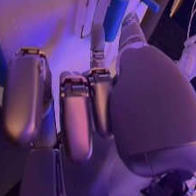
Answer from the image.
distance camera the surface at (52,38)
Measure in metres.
Somewhere near 0.119 metres.
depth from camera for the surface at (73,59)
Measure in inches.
Approximately 6.9 inches.
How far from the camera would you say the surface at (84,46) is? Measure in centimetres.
Approximately 17.6 centimetres.
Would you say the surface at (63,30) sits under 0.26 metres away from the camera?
yes
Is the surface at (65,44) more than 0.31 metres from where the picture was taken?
no
